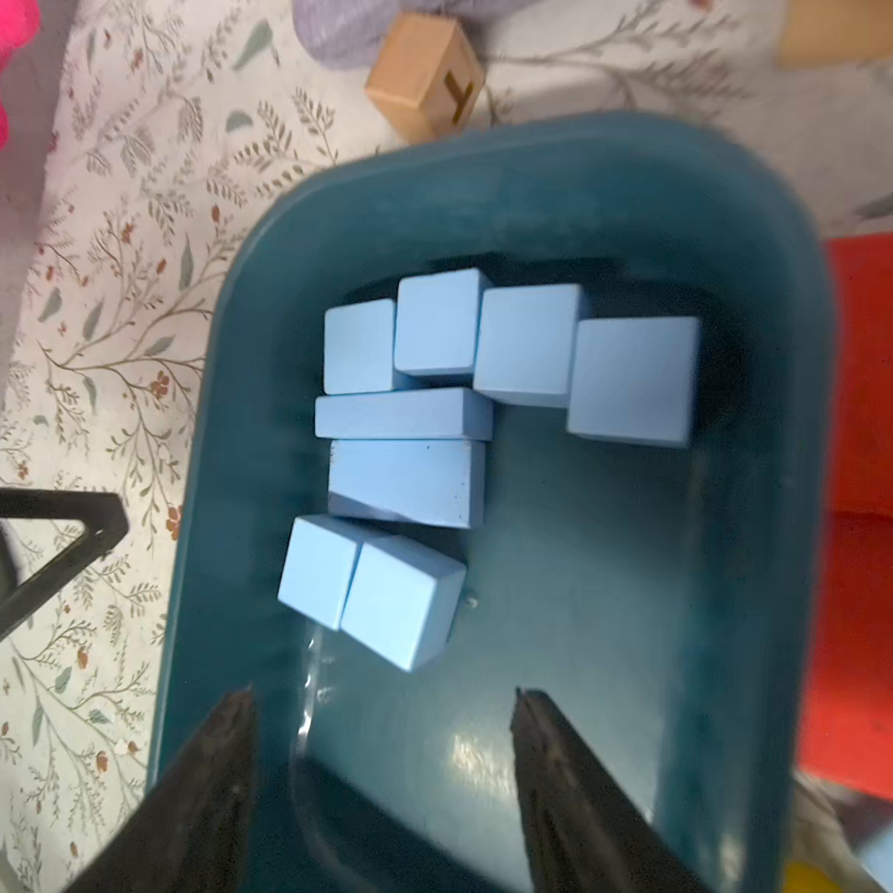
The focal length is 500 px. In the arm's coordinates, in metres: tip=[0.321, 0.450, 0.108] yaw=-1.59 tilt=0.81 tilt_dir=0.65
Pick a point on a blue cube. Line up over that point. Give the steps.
Blue cube: at (532, 318)
Going straight down, the gripper lands at: (535, 630)
Error right in the image ≈ 0.013 m
Error up in the image ≈ 0.090 m
Image right, in the arm's axes = (cos(yaw), sin(yaw)) = (cos(-1.59), sin(-1.59)) = (-0.019, -1.000)
Image up, in the arm's axes = (-sin(yaw), cos(yaw)) = (1.000, -0.019)
Move = error right × image right + error up × image up = 0.013 × (-0.019, -1.000) + 0.090 × (1.000, -0.019) = (0.090, -0.015) m
Goal = tip + move = (0.321, 0.450) + (0.090, -0.015) = (0.411, 0.435) m
Distance to move = √(0.090² + (-0.015)²) = 0.091 m
Lined up before moving (within 0.02 m)? 0.091 ≥ 0.02, so no
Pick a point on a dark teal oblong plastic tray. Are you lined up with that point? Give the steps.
Dark teal oblong plastic tray: at (636, 603)
Going straight down, the gripper lands at: (535, 630)
Error right in the image ≈ 0.032 m
Error up in the image ≈ 0.012 m
Image right, in the arm's axes = (cos(yaw), sin(yaw)) = (cos(-1.59), sin(-1.59)) = (-0.019, -1.000)
Image up, in the arm's axes = (-sin(yaw), cos(yaw)) = (1.000, -0.019)
Move = error right × image right + error up × image up = 0.032 × (-0.019, -1.000) + 0.012 × (1.000, -0.019) = (0.011, -0.032) m
Goal = tip + move = (0.321, 0.450) + (0.011, -0.032) = (0.332, 0.418) m
Distance to move = √(0.011² + (-0.032)²) = 0.034 m
Lined up (within 0.02 m)? 0.034 ≥ 0.02, so no
